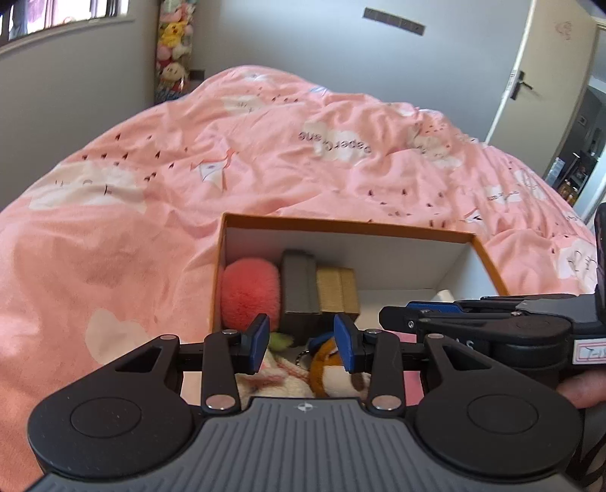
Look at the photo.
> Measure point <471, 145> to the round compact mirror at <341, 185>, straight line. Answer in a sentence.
No round compact mirror in view, so I can't say.
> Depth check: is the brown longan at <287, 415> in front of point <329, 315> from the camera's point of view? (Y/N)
This image doesn't seem to have a brown longan in it.
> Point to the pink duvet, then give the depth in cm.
<266, 150>, 54.2 centimeters
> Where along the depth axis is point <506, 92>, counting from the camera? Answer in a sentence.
Its depth is about 145.7 centimeters.
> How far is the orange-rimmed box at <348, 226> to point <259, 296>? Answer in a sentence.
It's about 11.0 centimeters.
